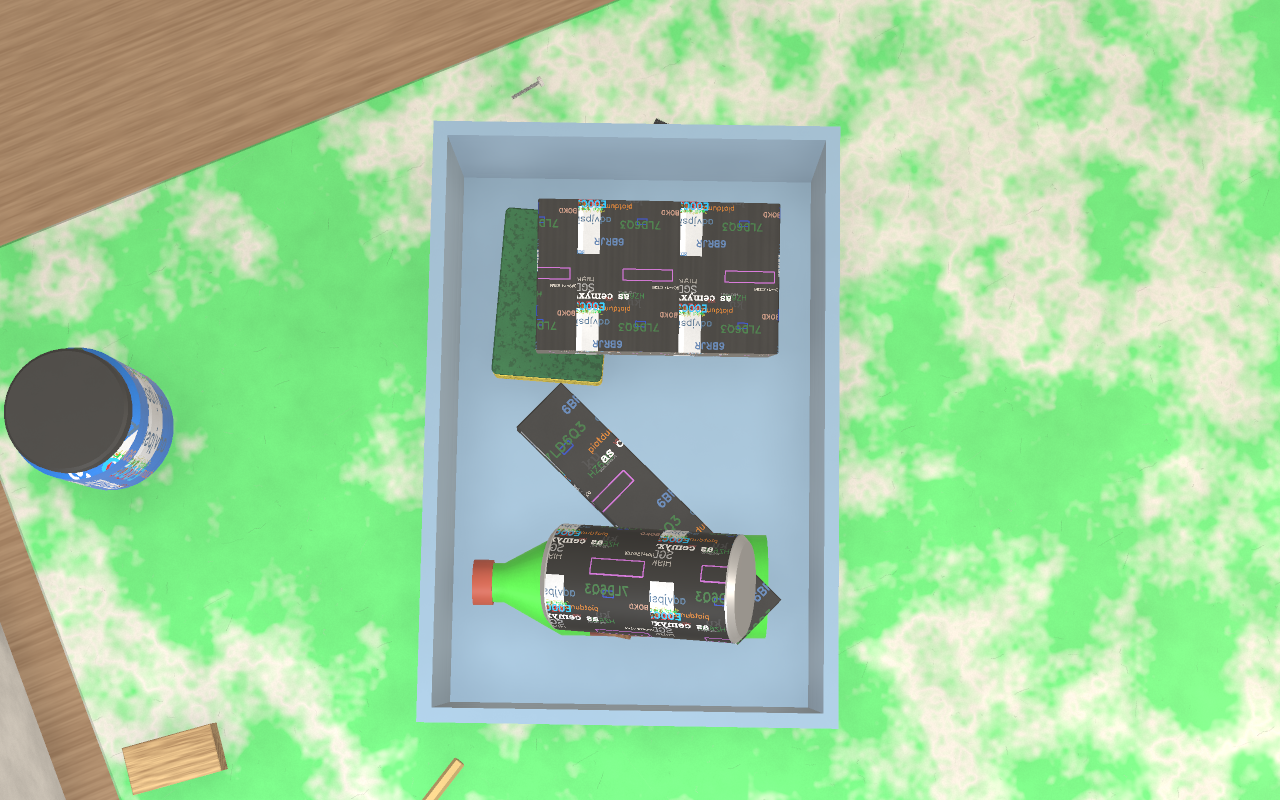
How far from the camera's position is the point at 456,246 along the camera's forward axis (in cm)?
133.1

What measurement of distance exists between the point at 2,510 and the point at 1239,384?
53.24 inches

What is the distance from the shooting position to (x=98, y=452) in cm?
124.3

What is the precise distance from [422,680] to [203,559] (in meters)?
0.218

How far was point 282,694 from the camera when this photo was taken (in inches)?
52.68

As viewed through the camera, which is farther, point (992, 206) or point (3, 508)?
point (3, 508)

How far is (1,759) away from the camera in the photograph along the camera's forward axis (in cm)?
195.2

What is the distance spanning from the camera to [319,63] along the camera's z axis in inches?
86.37

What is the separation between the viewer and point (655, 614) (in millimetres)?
1186

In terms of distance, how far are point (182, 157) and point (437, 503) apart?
107.1 cm

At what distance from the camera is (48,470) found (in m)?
1.259

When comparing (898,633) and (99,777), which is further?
(99,777)

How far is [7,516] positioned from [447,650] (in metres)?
0.993

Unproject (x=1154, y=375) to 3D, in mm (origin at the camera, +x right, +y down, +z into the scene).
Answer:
(355, -17, 1363)

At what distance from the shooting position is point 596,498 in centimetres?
123.3

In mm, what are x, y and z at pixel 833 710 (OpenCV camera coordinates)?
(119, 191, 1217)

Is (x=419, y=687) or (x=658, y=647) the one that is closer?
(x=419, y=687)
